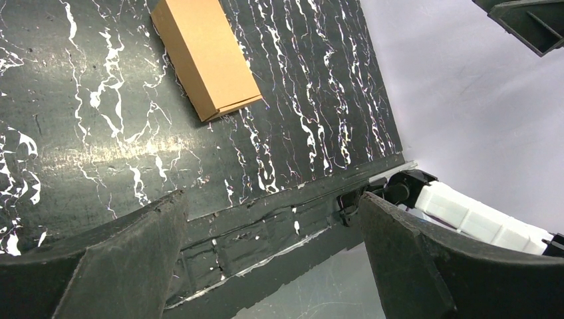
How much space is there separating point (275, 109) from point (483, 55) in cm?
54.6

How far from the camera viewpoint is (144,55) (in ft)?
1.36

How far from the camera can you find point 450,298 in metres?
0.07

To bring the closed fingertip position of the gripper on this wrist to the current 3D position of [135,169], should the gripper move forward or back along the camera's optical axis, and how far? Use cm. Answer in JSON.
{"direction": "forward", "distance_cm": 22.9}

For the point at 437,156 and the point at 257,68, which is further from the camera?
the point at 437,156

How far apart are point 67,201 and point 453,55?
0.87m

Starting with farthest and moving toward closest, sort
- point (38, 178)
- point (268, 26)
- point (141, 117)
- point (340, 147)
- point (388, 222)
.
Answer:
1. point (340, 147)
2. point (268, 26)
3. point (141, 117)
4. point (38, 178)
5. point (388, 222)

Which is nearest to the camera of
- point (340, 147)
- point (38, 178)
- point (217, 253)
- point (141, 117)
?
point (38, 178)

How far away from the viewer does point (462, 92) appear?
2.420 ft

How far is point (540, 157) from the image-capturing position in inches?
25.67

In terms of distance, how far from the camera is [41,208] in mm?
311

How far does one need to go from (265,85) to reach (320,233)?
30.8 centimetres

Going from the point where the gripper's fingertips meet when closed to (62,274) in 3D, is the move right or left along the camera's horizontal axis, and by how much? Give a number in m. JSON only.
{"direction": "left", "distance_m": 0.045}

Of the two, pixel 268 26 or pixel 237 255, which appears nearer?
pixel 237 255

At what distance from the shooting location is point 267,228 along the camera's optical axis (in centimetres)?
49.6

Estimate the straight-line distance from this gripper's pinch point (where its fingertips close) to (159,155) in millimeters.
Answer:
301

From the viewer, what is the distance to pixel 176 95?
43.5cm

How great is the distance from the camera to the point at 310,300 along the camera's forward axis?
0.52m

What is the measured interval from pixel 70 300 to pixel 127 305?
0.091 ft

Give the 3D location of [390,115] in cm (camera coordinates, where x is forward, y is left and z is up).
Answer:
(83.5, -33.0, 13.7)

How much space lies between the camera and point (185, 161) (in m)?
0.42

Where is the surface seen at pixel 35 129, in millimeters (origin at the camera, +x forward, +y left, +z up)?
(321, 273, 37)

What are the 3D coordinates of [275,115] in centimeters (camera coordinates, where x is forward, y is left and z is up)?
(55.3, 0.2, 9.0)

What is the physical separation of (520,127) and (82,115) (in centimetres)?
87.3

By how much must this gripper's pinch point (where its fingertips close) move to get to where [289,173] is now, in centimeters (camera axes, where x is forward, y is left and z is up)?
(39.8, -2.7, -0.3)

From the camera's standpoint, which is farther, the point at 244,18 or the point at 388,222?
the point at 244,18

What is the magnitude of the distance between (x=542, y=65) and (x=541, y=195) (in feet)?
0.97
